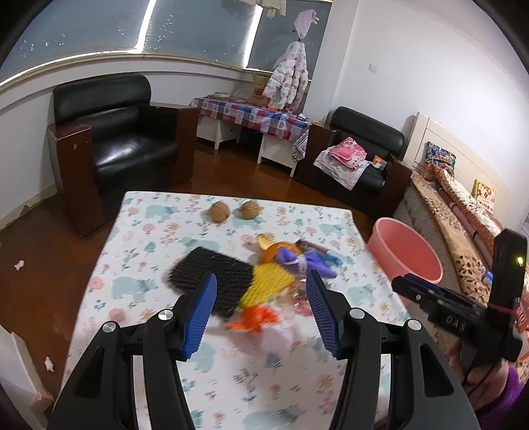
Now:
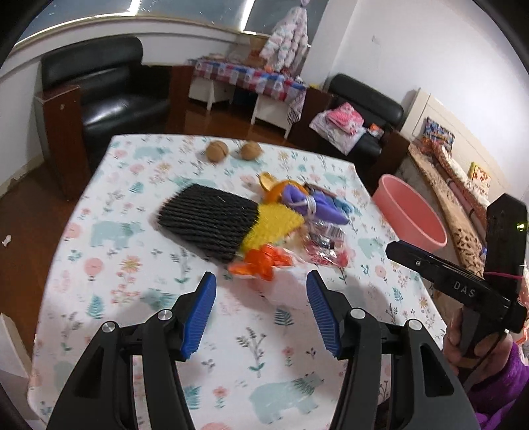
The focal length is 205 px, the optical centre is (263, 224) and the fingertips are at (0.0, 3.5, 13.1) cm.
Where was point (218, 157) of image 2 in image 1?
[220, 218]
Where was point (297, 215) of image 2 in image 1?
[288, 274]
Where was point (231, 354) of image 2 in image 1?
[228, 388]
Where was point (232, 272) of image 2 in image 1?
[229, 327]
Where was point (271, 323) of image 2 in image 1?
[262, 366]
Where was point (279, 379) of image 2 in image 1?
[267, 408]
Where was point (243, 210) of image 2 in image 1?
[241, 273]
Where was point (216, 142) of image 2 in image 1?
[218, 203]
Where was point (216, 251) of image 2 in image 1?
[219, 308]
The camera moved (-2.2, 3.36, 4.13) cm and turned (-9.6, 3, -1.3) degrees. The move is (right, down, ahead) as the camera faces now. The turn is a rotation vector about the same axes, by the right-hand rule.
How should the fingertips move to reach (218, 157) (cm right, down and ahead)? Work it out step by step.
In image 1: (220, 218)
Lens distortion: too large to triangulate
Estimated depth ≈ 30.4 cm
Right of the camera ≈ -7.1 cm
Down from the camera ≈ -10.5 cm
From the fingertips = (right, down, depth) - fingertips = (-7.1, -10.5, 30.4) - (0.0, 3.5, 13.1) = (-7.1, -14.0, 17.3) cm
Would closing now pinch that exact spot? no
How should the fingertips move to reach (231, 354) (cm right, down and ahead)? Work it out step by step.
In image 1: (228, 388)
Lens distortion: too large to triangulate
Estimated depth ≈ 14.2 cm
Right of the camera ≈ -2.6 cm
Down from the camera ≈ 10.7 cm
From the fingertips = (right, down, depth) - fingertips = (-2.6, 10.7, 14.2) - (0.0, 3.5, 13.1) = (-2.6, 7.2, 1.1) cm
Would closing now pinch that exact spot? no
